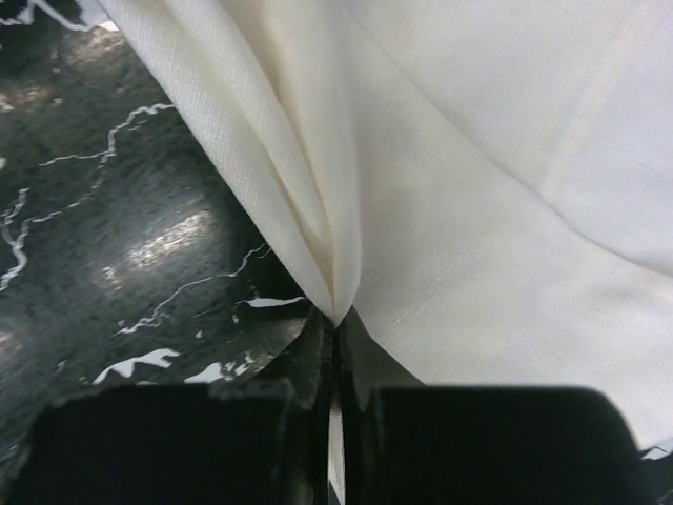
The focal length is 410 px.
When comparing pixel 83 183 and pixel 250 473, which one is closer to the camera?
pixel 250 473

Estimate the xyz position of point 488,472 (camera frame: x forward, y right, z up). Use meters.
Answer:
(0.029, 0.011, -0.016)

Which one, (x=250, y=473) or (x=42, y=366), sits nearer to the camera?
(x=250, y=473)

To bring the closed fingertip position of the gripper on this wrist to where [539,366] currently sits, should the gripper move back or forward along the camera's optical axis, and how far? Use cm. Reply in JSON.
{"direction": "forward", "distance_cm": 2.1}

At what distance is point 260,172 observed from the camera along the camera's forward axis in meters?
0.113

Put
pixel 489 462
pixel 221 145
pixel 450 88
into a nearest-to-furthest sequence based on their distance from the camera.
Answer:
pixel 489 462
pixel 221 145
pixel 450 88

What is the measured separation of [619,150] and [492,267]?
0.209 ft

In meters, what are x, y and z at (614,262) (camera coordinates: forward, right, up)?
(0.162, 0.109, -0.002)

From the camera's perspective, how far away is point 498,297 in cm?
15.7

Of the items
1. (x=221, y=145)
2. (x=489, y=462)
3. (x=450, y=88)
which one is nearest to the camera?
(x=489, y=462)

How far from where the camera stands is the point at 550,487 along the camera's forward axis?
2.9 cm

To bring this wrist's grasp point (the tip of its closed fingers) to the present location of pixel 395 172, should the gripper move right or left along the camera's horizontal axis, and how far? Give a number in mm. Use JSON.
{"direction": "right", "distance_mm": 20}

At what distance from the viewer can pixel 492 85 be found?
134 millimetres

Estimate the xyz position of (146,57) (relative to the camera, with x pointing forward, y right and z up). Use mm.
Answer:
(106, -50, 52)

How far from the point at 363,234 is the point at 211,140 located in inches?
2.24

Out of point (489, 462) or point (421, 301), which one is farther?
point (421, 301)

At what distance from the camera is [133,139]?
0.122m

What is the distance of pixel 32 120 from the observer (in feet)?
0.379

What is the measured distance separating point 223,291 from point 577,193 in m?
0.134

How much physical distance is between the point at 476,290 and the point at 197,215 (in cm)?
10.3

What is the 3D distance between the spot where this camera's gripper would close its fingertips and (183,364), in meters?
0.059

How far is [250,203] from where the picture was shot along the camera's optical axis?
0.116 meters

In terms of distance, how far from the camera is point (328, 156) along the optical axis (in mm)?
124

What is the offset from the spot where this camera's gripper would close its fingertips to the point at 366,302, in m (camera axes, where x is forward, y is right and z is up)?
(0.000, 0.011, 0.003)

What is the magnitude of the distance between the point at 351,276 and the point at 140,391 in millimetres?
107

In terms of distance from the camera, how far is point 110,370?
14.6cm

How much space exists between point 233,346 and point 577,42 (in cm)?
15.8
